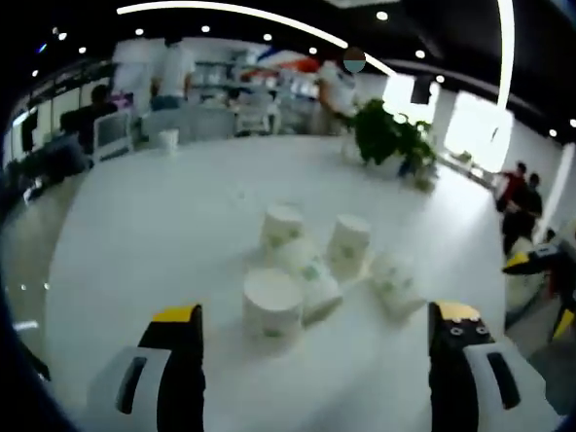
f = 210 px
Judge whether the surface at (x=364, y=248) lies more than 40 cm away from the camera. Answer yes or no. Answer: No.
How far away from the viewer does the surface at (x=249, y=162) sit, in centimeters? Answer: 68.4 cm.
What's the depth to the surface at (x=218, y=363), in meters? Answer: 0.168 m.
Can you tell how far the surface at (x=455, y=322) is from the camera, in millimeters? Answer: 64 mm.
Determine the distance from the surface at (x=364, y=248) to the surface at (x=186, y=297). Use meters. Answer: 0.253 m.
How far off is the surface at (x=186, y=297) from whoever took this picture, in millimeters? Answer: 232 mm.
